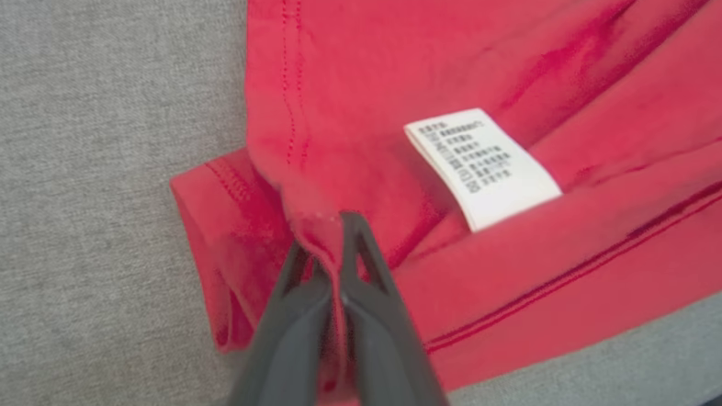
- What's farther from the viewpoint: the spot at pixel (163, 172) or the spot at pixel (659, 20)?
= spot at pixel (659, 20)
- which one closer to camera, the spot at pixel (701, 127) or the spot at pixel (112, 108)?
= spot at pixel (112, 108)
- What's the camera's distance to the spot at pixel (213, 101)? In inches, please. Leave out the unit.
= 6.0
